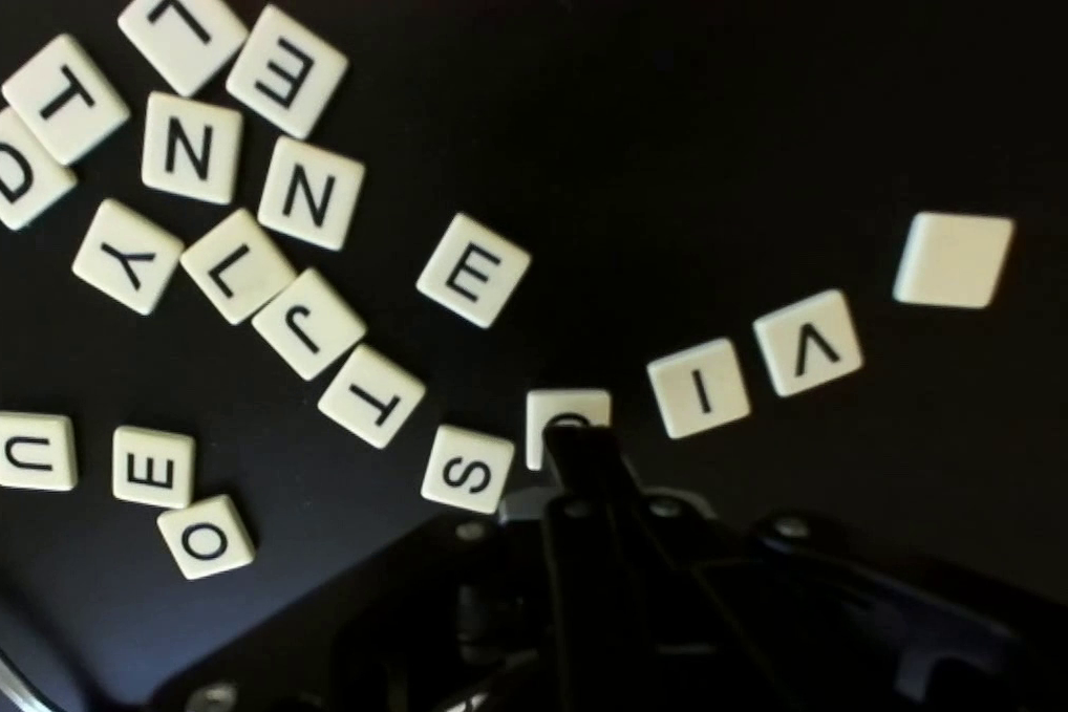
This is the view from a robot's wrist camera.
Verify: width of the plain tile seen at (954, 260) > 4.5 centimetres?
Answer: No
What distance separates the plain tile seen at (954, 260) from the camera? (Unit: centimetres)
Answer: 16 centimetres
